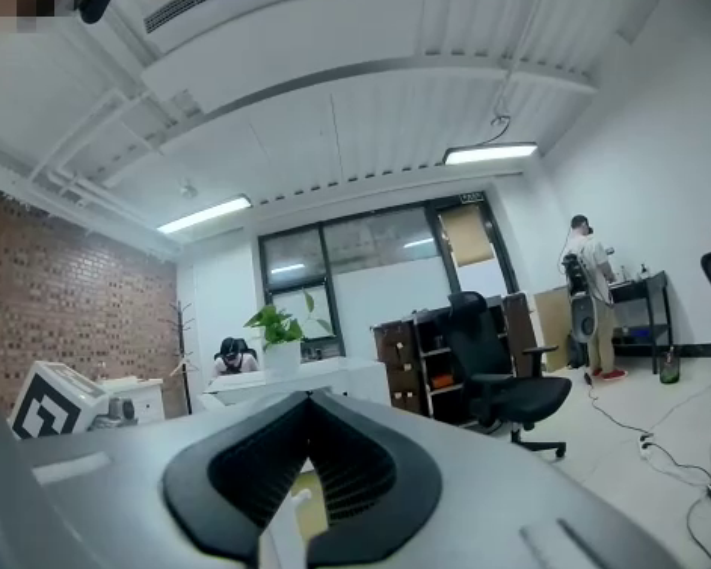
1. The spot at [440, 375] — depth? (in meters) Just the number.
1.76
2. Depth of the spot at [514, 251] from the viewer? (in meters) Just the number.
2.89
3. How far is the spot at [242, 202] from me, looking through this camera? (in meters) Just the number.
2.05
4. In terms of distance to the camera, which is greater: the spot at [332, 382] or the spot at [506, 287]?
spot at [506, 287]
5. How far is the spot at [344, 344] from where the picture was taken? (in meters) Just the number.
3.01
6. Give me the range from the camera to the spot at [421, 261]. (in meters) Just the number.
3.16
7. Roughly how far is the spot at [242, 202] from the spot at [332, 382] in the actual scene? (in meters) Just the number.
2.16
